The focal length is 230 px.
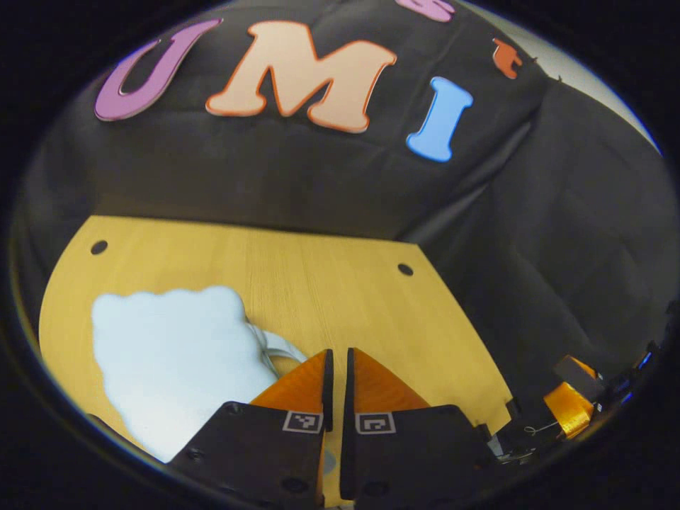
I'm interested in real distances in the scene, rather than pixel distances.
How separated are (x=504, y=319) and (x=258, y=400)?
944mm

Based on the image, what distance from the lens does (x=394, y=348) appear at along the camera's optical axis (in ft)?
1.389

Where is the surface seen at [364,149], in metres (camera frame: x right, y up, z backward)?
(0.056, 0.287, -0.485)

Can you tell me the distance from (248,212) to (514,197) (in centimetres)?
83.9

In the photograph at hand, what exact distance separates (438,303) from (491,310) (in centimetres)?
34.0

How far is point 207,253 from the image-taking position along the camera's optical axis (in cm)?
45.8

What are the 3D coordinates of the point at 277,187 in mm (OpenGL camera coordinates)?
(-150, 183, -506)

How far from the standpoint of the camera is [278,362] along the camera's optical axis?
12.73 inches

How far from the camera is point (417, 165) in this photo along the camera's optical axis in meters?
0.555

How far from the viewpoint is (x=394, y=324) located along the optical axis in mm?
477

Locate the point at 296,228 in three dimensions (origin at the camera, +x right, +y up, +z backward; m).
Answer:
(-0.122, 0.084, -0.621)

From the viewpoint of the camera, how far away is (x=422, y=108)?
42.5cm

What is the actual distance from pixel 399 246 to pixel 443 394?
566mm

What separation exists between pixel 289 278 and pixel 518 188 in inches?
31.35

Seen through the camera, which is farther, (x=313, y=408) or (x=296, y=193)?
(x=296, y=193)

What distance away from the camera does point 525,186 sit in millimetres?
545

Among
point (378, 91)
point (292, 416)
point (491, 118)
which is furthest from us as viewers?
point (491, 118)

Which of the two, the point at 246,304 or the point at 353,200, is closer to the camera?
the point at 246,304

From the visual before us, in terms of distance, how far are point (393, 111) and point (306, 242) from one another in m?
0.450

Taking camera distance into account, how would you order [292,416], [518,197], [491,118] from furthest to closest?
[518,197] → [491,118] → [292,416]

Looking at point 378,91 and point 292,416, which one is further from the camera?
point 378,91

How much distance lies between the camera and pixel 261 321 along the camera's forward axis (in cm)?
37.9

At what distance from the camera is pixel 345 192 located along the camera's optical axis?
1.873ft
